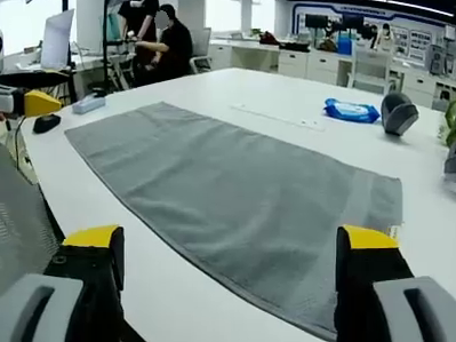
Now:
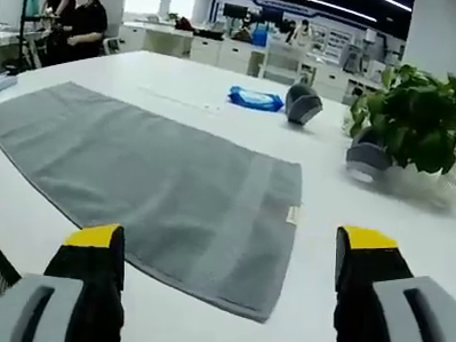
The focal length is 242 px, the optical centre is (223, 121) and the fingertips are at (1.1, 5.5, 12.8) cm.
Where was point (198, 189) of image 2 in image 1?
[299, 208]
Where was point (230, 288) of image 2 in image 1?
[327, 315]
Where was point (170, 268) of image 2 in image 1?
[269, 293]
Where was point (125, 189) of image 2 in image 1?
[224, 210]
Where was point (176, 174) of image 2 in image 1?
[276, 193]
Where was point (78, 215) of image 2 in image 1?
[173, 237]
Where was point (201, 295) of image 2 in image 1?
[297, 322]
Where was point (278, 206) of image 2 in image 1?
[380, 225]
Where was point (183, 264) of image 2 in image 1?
[282, 290]
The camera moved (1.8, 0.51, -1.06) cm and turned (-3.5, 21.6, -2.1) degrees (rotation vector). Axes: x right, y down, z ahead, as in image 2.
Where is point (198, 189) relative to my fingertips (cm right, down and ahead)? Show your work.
Same point in image 1: (299, 208)
Lens distortion: too large to triangulate
Estimated depth ≈ 35.1 cm
Right of the camera ≈ -3.7 cm
Down from the camera ≈ 10.2 cm
Offset = (right, down, depth) - fingertips = (-3.7, 10.2, 35.1) - (1.1, 5.5, 12.8) = (-4.8, 4.7, 22.3) cm
Would the fingertips close on that exact spot? no
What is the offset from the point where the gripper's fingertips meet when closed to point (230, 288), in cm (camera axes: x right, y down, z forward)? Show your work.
Same point in image 1: (327, 315)
Lens distortion: too large to triangulate
Estimated depth ≈ 20.7 cm
Right of the camera ≈ 0.7 cm
Down from the camera ≈ 17.4 cm
Offset = (right, down, depth) - fingertips = (0.7, 17.4, 20.7) - (1.1, 5.5, 12.8) = (-0.4, 11.9, 7.9) cm
Would the fingertips close on that exact spot? no
